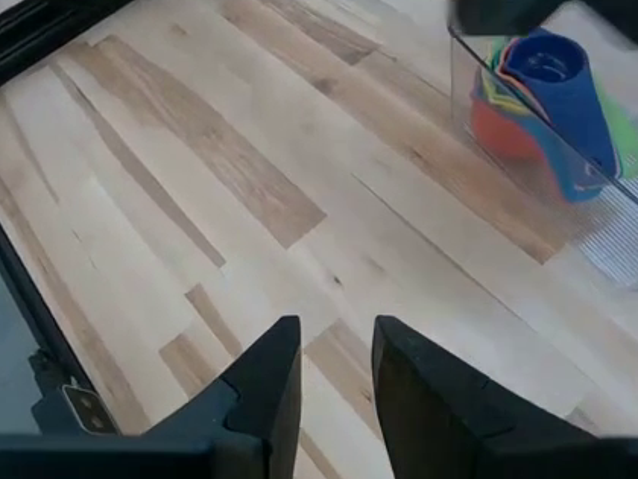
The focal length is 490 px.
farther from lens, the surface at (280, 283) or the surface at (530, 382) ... The surface at (280, 283)
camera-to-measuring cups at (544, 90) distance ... 350 millimetres
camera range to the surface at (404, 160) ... 438 millimetres
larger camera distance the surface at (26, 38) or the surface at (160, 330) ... The surface at (26, 38)
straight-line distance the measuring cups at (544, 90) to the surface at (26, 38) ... 560 millimetres
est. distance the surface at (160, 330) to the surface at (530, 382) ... 275 millimetres
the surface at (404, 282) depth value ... 384 millimetres
